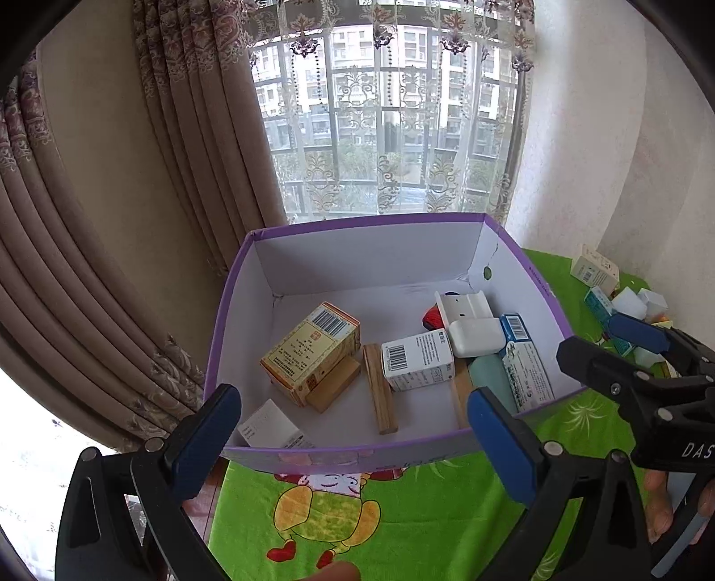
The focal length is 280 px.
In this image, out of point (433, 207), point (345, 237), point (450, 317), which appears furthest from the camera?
point (433, 207)

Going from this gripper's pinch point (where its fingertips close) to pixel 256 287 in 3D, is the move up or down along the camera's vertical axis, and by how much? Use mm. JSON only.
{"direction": "up", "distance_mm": 61}

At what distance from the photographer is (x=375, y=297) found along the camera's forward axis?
371 millimetres

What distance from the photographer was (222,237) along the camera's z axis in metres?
0.73

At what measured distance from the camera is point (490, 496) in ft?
0.65

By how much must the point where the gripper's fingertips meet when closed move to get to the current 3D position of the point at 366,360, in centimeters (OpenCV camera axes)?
(1.5, 1.9, 15.6)

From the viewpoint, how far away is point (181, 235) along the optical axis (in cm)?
70.6

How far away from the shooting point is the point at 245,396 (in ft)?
0.77

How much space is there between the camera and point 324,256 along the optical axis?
1.091ft

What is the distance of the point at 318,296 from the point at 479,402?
304mm

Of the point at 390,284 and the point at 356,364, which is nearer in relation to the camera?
the point at 356,364

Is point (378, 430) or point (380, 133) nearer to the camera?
point (378, 430)

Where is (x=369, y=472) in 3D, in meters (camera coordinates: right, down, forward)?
(0.016, 0.152, 0.225)

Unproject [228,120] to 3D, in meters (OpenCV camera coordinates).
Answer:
(-0.287, -0.434, 0.475)

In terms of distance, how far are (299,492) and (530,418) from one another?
0.698 ft

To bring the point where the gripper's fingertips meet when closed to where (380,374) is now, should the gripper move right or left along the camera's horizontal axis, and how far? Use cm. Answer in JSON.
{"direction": "right", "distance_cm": 2.8}

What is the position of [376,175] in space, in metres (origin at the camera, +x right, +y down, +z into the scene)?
(0.069, -0.384, 0.726)

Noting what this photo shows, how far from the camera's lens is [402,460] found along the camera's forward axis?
0.19m

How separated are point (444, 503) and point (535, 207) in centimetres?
82.3

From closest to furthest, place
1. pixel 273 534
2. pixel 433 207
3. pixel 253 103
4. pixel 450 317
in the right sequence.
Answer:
1. pixel 273 534
2. pixel 450 317
3. pixel 253 103
4. pixel 433 207

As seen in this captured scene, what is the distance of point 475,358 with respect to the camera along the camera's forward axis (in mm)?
272

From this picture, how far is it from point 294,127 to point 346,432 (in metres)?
0.77

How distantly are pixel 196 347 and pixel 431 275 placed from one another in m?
0.81

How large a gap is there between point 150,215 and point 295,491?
74.2 centimetres

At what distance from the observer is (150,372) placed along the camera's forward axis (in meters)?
0.57

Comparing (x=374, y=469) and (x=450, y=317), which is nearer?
(x=374, y=469)

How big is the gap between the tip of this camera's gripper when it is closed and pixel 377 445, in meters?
0.05
